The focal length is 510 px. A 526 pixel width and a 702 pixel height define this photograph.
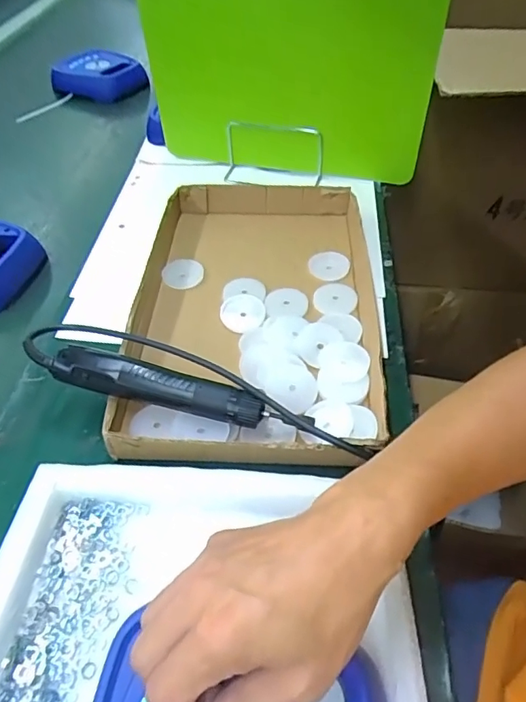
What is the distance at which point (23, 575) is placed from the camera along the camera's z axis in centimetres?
37.6

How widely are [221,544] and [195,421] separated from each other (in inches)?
7.44

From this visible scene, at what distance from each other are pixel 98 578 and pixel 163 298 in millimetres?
330

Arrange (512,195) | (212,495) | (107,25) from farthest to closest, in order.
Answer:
(107,25) → (512,195) → (212,495)

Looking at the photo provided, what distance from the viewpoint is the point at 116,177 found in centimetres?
83.1

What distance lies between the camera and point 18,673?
337 millimetres

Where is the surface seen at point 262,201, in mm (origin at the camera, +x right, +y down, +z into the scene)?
(0, -213, 726)

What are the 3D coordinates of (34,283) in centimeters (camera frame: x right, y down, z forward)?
(-29.8, -8.8, 66.6)

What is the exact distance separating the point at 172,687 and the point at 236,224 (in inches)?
23.61

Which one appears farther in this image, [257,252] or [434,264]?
[434,264]

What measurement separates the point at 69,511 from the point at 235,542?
0.601 ft

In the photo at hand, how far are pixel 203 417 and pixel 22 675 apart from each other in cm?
23.2

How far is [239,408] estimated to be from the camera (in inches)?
18.48

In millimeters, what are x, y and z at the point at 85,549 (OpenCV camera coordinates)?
(-136, 153, 393)

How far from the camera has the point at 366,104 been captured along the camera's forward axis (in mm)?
797

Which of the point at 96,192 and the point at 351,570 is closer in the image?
the point at 351,570

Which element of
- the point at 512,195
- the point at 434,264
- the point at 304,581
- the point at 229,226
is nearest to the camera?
the point at 304,581

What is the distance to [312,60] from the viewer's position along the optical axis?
2.394 ft

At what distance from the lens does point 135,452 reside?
1.487ft

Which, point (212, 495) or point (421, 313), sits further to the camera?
point (421, 313)

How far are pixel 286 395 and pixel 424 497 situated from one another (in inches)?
8.76

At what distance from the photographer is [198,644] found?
0.247m

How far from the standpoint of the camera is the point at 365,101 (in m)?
0.792
